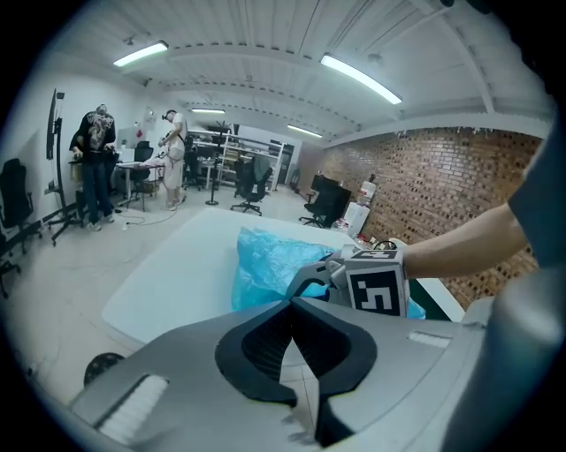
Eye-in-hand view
Q: I'm trying to figure out if the spot at <298, 166> or the spot at <302, 208> is closer to the camera. Which?
A: The spot at <302, 208>
Q: Given 200 centimetres, is the spot at <218, 167> nearer the camera than that? True or false?
A: False
Q: What's the z-distance of the spot at <165, 200> from the camera?
A: 212 centimetres
Q: Tell me how far it is between the spot at <298, 166> and the spot at <307, 214>.
A: 268 centimetres
Q: Along the viewing direction, how far away is the spot at <340, 131>?
A: 343 centimetres
Q: what is distance of the spot at <283, 124> to the camera
A: 391 centimetres
Q: 730 centimetres: is the spot at <307, 214> farther than that from the camera? True or false?
A: False
